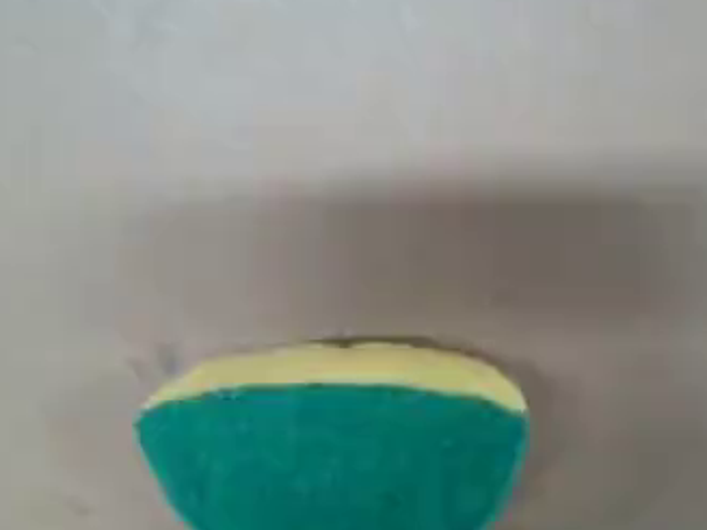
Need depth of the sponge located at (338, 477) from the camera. Maybe 13.1 cm.
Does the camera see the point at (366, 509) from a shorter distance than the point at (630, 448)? Yep.
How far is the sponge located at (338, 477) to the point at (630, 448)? 7.3 cm
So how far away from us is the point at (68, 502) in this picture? Close to 18.7 cm.
